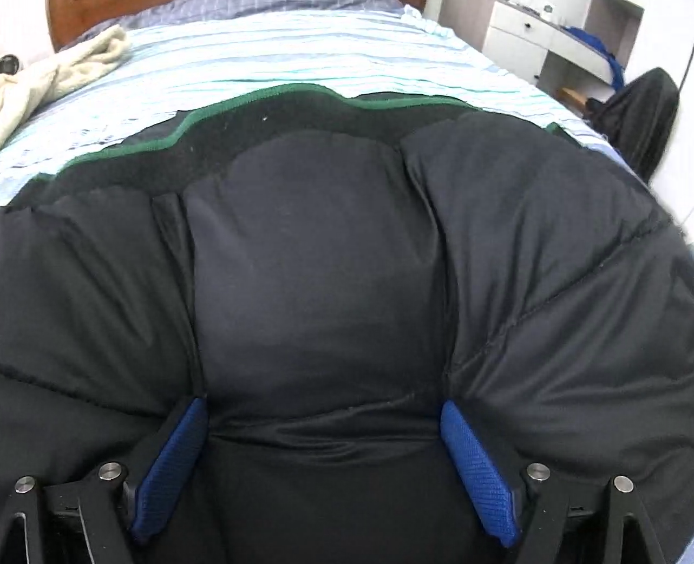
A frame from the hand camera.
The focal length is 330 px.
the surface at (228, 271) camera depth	0.103 metres.
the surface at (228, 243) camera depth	0.107 metres.
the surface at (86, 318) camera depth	0.082 metres.
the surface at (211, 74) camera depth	0.386 metres.
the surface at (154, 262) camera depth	0.101 metres.
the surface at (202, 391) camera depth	0.099 metres.
